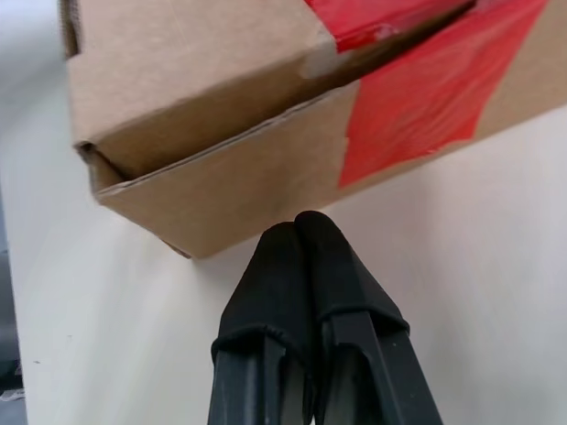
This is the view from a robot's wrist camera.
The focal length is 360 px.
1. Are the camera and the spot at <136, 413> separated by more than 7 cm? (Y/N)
Y
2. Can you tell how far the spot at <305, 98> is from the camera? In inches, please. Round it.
3
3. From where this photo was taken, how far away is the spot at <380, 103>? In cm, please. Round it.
7
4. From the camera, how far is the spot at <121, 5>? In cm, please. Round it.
7
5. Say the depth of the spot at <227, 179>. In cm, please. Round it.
8
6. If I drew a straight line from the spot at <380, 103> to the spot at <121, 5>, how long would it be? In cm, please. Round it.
6
